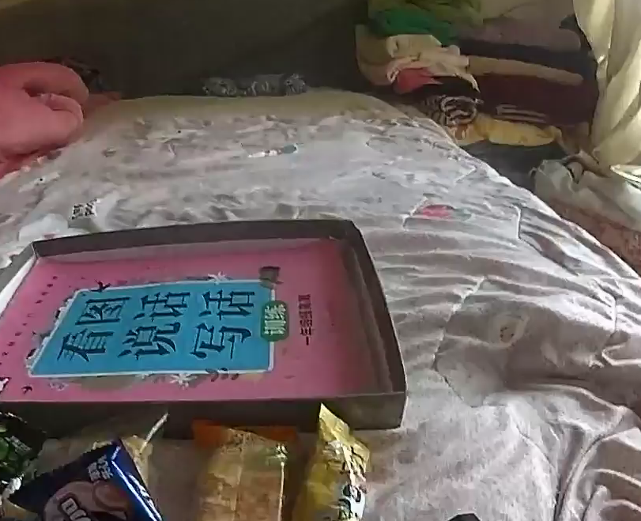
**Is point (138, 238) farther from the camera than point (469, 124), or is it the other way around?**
point (469, 124)

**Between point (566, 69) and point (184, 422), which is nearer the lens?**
point (184, 422)

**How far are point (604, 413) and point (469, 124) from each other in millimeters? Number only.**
1516

